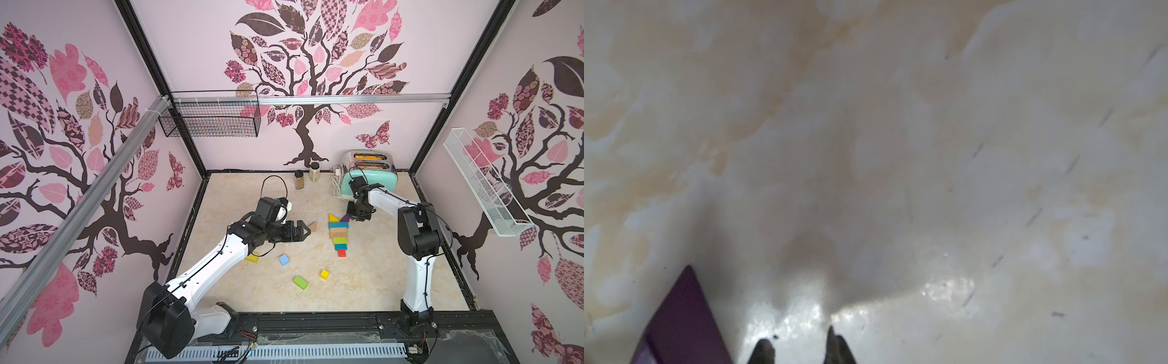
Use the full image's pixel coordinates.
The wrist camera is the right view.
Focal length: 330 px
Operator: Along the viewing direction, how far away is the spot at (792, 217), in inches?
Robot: roughly 3.8 in
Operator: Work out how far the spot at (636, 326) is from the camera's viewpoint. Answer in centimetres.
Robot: roughly 9.8 cm
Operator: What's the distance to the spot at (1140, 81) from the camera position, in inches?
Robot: roughly 4.1 in
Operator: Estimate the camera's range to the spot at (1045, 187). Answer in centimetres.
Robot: roughly 10.8 cm
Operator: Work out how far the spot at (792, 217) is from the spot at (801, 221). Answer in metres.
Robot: roughly 0.003 m
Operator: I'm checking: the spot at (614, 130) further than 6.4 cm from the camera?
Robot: yes
